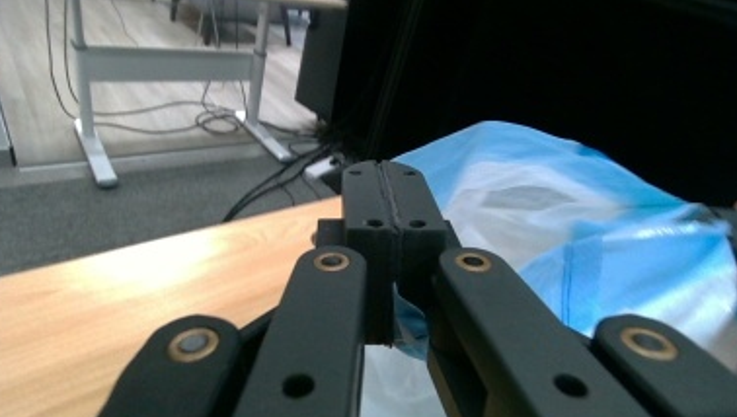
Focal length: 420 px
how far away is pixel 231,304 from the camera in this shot 45 centimetres
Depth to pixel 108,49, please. 154 centimetres
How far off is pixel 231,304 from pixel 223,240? 11 centimetres
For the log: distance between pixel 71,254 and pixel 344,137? 122 centimetres
